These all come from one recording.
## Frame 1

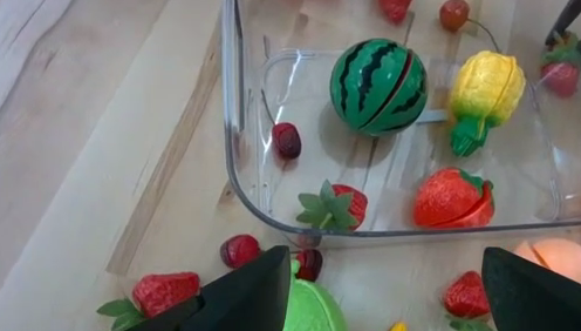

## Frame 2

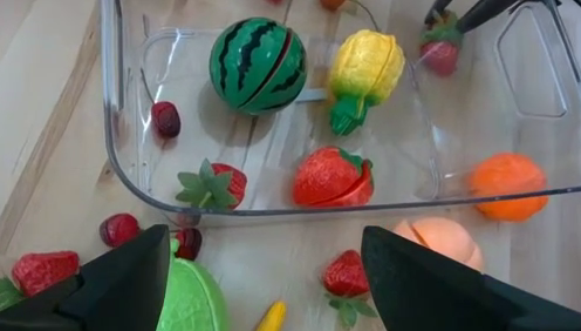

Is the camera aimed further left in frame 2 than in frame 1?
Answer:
No.
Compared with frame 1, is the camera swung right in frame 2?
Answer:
Yes.
